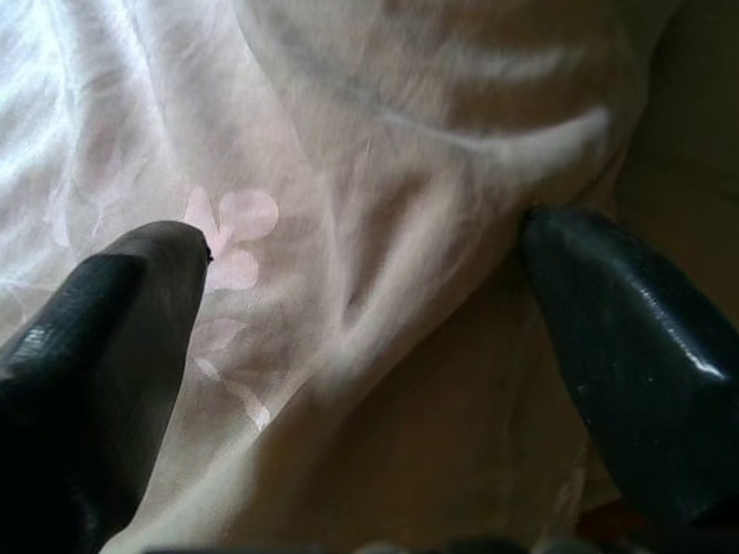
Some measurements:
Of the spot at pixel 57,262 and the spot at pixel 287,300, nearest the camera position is the spot at pixel 287,300.
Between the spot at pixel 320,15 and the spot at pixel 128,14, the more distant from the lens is the spot at pixel 128,14.
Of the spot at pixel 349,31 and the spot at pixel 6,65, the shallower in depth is the spot at pixel 349,31.
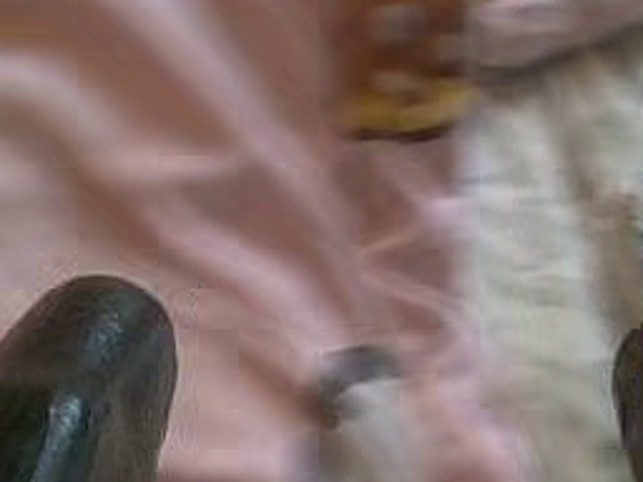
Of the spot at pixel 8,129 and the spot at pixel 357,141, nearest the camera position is the spot at pixel 8,129.
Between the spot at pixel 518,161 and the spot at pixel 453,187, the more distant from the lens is the spot at pixel 518,161.
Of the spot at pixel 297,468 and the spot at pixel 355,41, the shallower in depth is the spot at pixel 297,468.
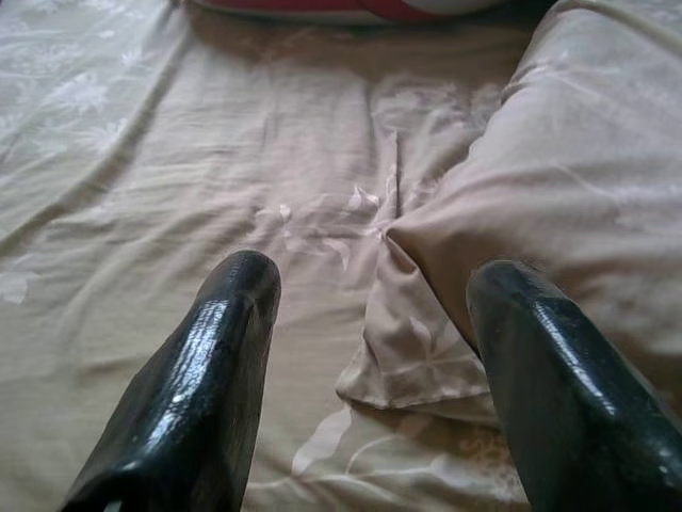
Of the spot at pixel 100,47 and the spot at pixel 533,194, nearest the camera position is the spot at pixel 533,194.
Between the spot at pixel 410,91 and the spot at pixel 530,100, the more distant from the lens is the spot at pixel 410,91.
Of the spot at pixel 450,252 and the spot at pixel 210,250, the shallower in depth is the spot at pixel 450,252.
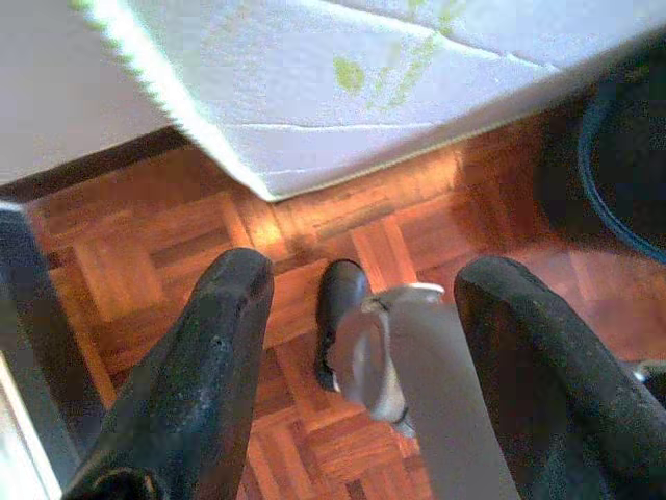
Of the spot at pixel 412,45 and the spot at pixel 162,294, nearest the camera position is the spot at pixel 412,45.
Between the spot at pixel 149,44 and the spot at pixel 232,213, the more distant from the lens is the spot at pixel 232,213.
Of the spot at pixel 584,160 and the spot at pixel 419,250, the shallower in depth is the spot at pixel 584,160.
